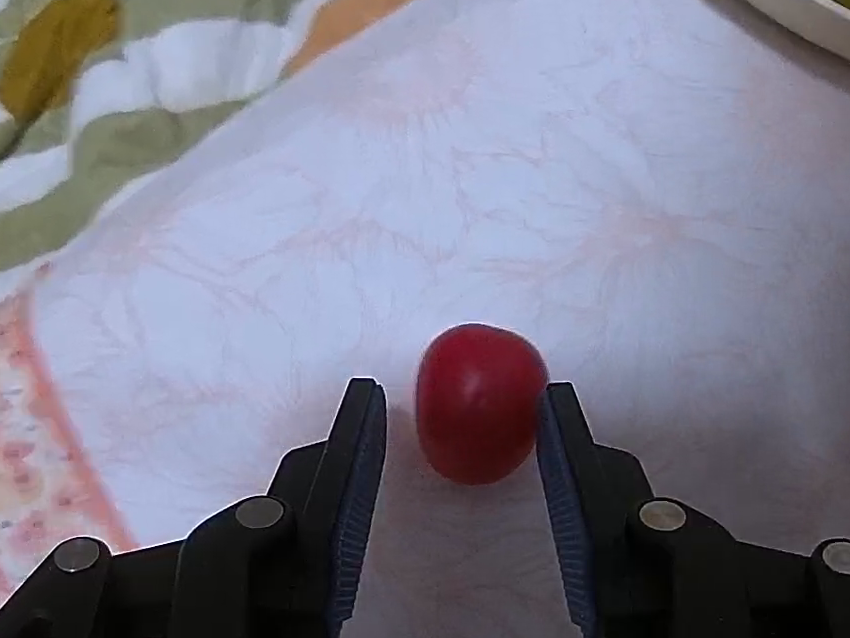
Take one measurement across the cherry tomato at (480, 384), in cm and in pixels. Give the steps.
True size ≈ 3.4 cm
Endpoints: (460, 482), (493, 327)
Apparent size = √((493 − 460)² + (482 − 327)²) = 158 px
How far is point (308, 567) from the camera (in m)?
0.069
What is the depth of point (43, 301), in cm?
15.8
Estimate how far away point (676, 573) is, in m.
0.064
